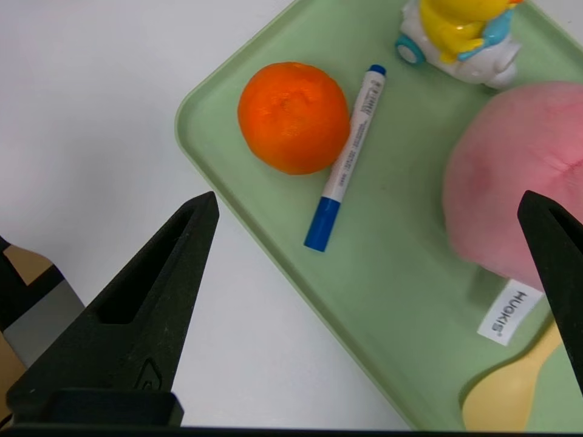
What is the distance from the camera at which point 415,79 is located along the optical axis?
29.4cm

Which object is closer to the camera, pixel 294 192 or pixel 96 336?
pixel 96 336

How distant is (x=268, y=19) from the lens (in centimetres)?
32.9

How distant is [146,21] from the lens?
352 millimetres

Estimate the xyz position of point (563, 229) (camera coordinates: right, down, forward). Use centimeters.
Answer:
(6.7, 0.3, 9.0)

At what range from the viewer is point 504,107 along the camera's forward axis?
0.210 m

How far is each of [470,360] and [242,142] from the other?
0.769 ft

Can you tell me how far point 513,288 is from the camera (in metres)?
0.219

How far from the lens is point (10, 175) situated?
0.361m

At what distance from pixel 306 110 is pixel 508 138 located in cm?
11.4

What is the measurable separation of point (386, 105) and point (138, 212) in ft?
0.704

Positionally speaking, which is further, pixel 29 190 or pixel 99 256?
pixel 29 190

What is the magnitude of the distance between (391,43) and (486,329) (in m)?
0.221

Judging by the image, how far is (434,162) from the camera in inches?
11.14

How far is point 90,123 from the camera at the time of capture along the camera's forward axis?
0.351 meters

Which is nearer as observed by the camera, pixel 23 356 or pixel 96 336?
pixel 96 336

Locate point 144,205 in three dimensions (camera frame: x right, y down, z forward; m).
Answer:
(-0.117, -0.010, 0.331)
